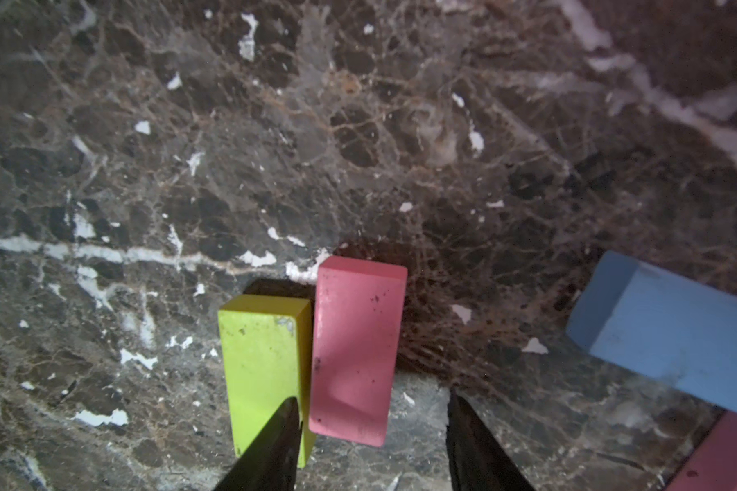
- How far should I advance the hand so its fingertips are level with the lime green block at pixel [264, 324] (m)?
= 0.012
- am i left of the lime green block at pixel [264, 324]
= No.
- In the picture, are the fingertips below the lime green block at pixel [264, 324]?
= Yes.
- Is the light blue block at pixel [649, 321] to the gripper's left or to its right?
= right
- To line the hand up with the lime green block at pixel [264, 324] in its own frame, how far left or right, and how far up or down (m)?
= left 0.037, up 0.025
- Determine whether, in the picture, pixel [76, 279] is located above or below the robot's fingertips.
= Above.
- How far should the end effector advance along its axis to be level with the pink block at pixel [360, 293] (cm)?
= 1.0
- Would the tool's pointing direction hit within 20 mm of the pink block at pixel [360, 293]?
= No.
